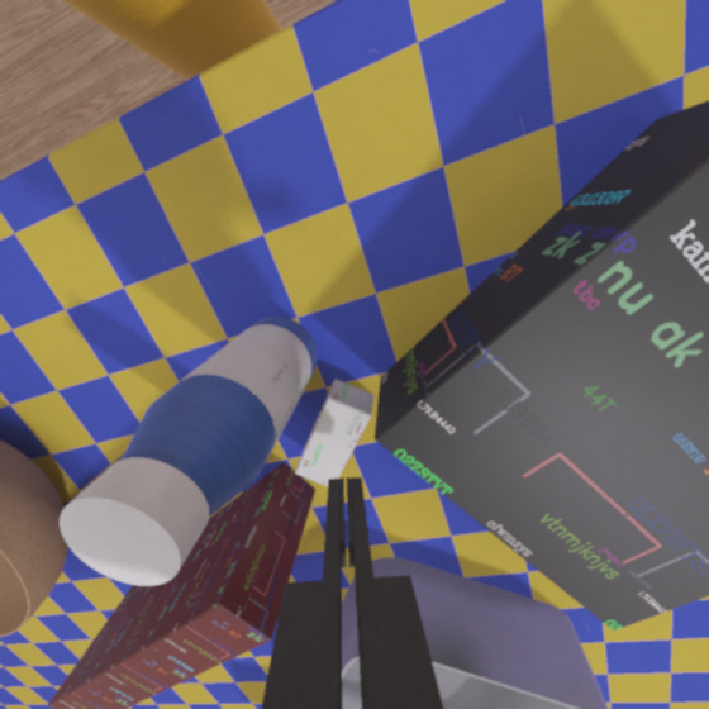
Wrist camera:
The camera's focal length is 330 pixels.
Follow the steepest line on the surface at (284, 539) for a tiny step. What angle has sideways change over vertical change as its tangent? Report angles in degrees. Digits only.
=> 0
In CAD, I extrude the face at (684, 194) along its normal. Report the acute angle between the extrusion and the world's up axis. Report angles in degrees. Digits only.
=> 1
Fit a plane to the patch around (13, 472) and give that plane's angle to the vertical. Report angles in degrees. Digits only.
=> 30
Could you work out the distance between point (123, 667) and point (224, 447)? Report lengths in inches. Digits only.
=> 6.9
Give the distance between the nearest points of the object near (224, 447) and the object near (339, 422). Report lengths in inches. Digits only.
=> 0.5
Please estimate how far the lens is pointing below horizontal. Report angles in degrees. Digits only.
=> 66
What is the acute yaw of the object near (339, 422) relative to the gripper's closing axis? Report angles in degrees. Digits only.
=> 67
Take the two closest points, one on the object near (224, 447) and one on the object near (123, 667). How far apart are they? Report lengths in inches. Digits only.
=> 2.2
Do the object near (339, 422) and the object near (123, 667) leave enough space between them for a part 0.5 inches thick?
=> yep
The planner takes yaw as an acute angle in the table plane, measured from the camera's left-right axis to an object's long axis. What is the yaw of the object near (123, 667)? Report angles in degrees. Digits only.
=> 44
